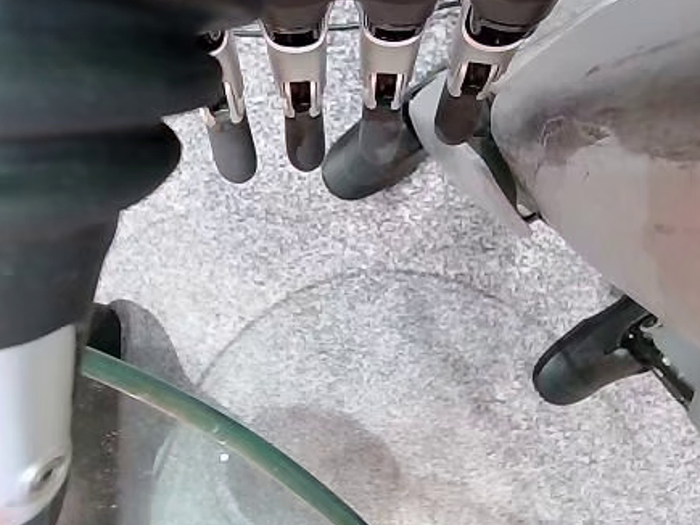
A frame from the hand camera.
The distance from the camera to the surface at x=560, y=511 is 65.5 cm.
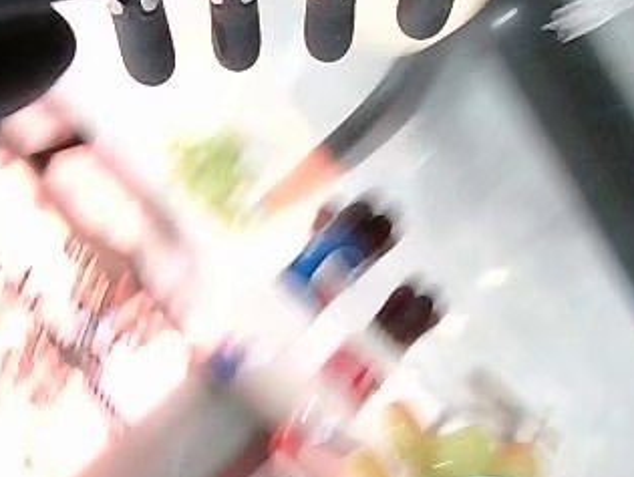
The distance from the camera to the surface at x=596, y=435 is 63.3 cm.
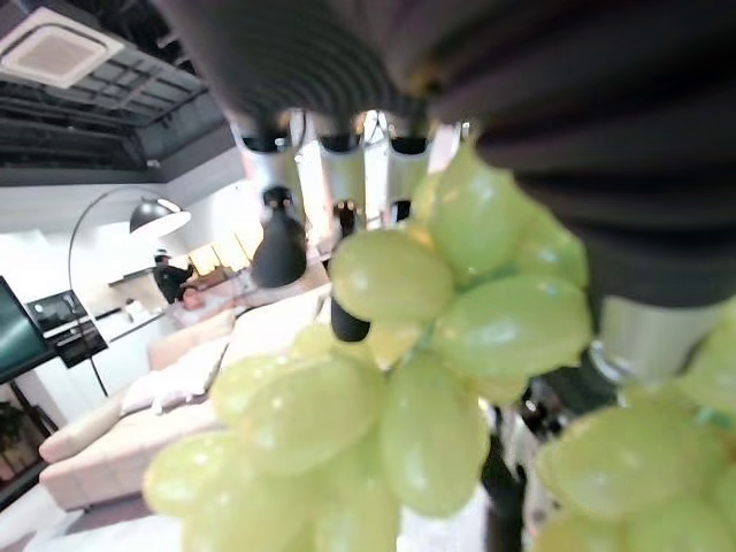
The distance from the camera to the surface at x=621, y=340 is 6.8 cm.
